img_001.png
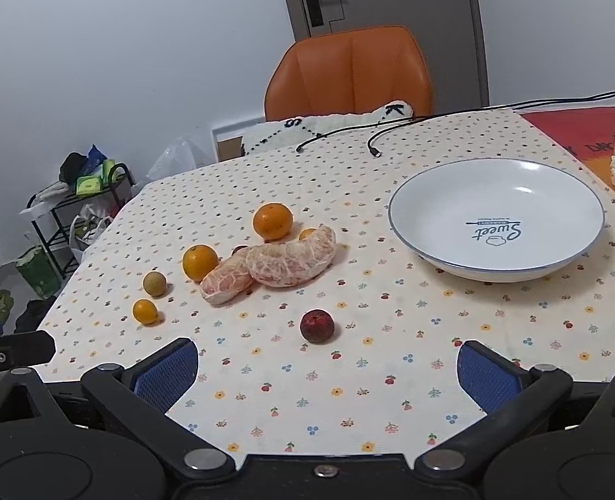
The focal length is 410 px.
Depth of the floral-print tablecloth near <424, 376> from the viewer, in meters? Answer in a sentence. As far as I can tell, the floral-print tablecloth near <424, 376> is 0.26 m from the camera.
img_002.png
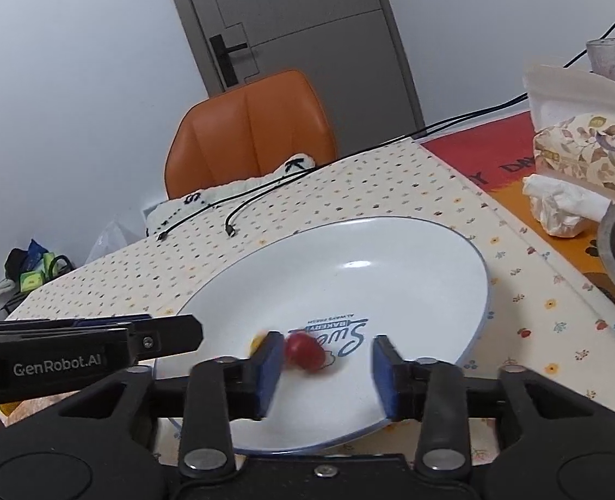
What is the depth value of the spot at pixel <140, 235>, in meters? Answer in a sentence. The distance between the lens and the spot at pixel <140, 235> is 1.83 m.
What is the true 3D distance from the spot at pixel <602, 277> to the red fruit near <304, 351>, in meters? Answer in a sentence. The spot at pixel <602, 277> and the red fruit near <304, 351> sit about 0.20 m from each other.
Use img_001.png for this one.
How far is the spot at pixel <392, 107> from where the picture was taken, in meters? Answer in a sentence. The spot at pixel <392, 107> appears at a camera distance of 0.96 m.
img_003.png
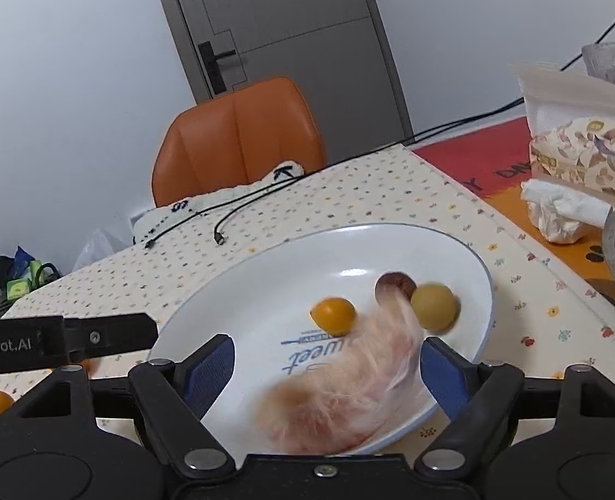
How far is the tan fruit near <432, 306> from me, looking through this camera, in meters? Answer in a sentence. The distance from the camera to the tan fruit near <432, 306> is 0.21 m.
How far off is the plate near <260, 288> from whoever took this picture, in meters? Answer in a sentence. From the viewpoint of this photo, the plate near <260, 288> is 0.30 m away.
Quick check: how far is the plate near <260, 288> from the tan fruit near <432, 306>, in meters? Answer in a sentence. The distance separating the plate near <260, 288> and the tan fruit near <432, 306> is roughly 0.14 m.
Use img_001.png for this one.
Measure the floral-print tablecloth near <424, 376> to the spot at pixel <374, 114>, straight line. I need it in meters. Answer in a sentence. The estimated distance from the spot at pixel <374, 114> to the floral-print tablecloth near <424, 376> is 0.85 m.
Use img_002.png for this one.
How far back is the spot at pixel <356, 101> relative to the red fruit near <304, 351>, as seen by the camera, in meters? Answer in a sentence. The depth gap between the red fruit near <304, 351> and the farther spot at pixel <356, 101> is 1.51 m.
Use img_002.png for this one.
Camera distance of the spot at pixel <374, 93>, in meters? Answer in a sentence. Looking through the camera, the spot at pixel <374, 93> is about 1.74 m away.
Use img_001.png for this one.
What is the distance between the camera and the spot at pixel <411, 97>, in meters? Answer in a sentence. In camera coordinates, the spot at pixel <411, 97> has a depth of 0.95 m.
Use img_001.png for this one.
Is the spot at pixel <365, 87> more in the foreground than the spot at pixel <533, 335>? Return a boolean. false
